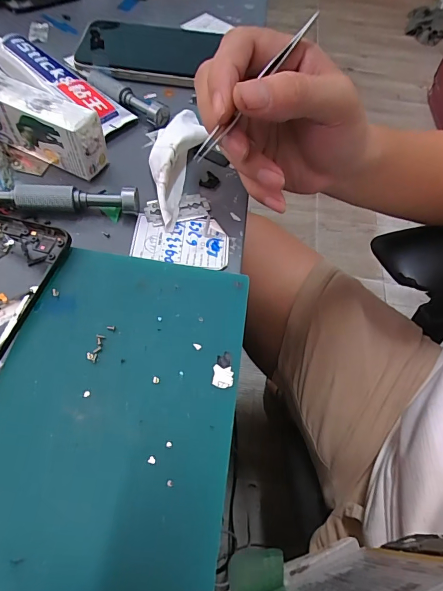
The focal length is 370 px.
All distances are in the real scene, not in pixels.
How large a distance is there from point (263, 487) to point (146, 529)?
2.490ft

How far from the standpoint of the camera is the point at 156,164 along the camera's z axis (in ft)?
0.820

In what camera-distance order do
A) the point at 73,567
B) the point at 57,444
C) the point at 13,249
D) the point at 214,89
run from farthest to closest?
the point at 13,249, the point at 214,89, the point at 57,444, the point at 73,567

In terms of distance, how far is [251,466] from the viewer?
32.86 inches

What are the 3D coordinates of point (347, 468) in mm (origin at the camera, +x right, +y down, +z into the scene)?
(140, 192, 414)

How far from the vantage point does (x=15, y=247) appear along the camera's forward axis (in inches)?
8.74

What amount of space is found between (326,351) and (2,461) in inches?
14.12

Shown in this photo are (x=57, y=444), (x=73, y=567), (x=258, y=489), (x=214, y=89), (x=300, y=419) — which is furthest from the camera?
(x=258, y=489)

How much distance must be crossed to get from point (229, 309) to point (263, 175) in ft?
0.288

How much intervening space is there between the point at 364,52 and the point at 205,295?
6.915 feet

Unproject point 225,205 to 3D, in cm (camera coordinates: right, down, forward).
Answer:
(0.3, -6.1, 25.4)

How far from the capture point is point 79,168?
0.248m

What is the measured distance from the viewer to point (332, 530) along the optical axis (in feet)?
1.321

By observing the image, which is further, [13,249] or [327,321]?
[327,321]

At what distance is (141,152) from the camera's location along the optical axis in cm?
27.7

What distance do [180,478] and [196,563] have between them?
0.096ft

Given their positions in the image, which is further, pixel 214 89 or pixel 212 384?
pixel 214 89

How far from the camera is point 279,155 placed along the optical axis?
265mm

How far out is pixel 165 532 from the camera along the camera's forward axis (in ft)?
0.464

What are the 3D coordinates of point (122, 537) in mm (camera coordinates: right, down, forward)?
(-37, 91, 139)

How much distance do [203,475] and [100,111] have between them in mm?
259

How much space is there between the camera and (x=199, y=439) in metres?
0.160

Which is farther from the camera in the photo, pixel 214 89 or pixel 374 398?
pixel 374 398
